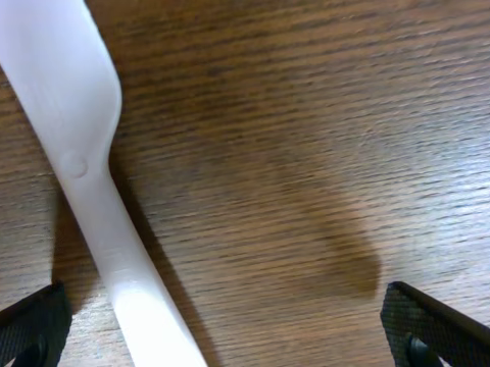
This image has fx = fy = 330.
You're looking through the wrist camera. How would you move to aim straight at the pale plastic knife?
0.037 metres to the left, then 0.071 metres up.

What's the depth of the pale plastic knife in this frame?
0.067 metres.

